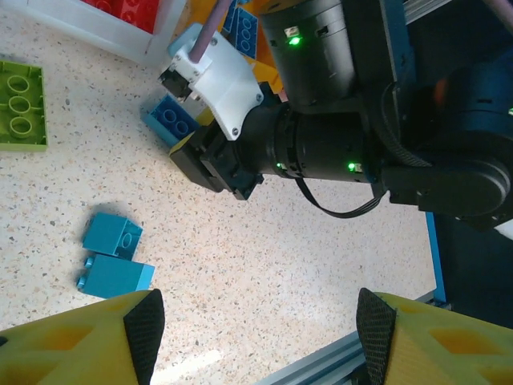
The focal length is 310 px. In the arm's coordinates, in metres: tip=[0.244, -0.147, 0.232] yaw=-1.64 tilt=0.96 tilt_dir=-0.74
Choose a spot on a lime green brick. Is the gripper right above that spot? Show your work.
Lime green brick: at (20, 105)
Going straight down, the gripper lands at: (89, 279)
Gap right in the picture ≈ -0.063 m
Gap up in the picture ≈ 0.129 m
Picture right, in the arm's axes = (cos(yaw), sin(yaw)) = (cos(-1.64), sin(-1.64)) = (-0.069, -0.998)
Picture up, in the arm's axes = (-sin(yaw), cos(yaw)) = (0.998, -0.069)
Move = gap right * picture right + gap up * picture up = -0.063 * (-0.069, -0.998) + 0.129 * (0.998, -0.069) = (0.133, 0.054) m
Target = tip + move = (0.244, -0.147) + (0.133, 0.054) = (0.377, -0.093) m
Distance to move = sqrt(0.133^2 + 0.054^2) = 0.144 m
Lined up (within 0.02 m)? 0.144 >= 0.02, so no
